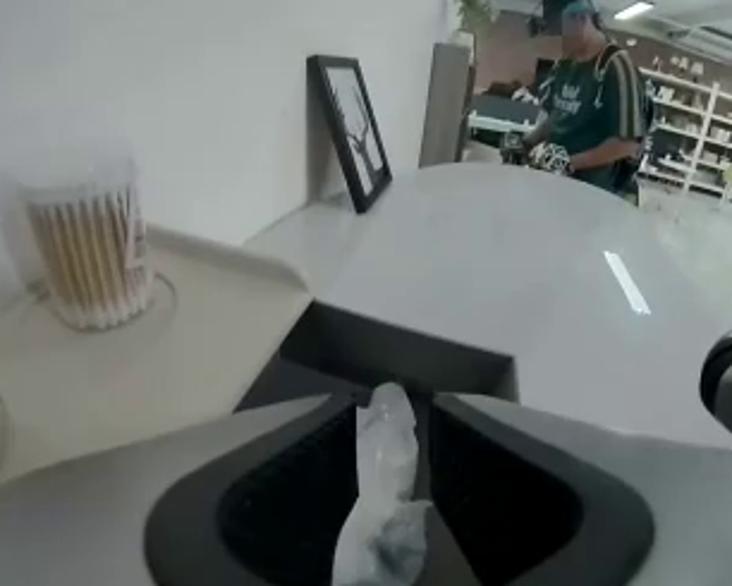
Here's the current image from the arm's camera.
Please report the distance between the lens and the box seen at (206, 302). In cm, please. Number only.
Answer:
18.2
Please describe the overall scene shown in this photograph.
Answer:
The view looks across a smooth, pale tabletop beside a white wall, with dark gripper jaws in the foreground. A clear container of cotton swabs stands on the left, and a black-framed picture of an antlered animal leans near the wall. In the background, a person in a dark green shirt is present, with white shelving behind.
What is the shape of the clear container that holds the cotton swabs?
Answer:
Roughly cylindrical
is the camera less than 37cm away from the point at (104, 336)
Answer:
yes
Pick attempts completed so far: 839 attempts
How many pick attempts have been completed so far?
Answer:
A total of 839 pick attempts have been completed so far.
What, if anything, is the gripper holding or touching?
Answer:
The gripper is holding a crumpled, translucent whitish object between its dark jaws.
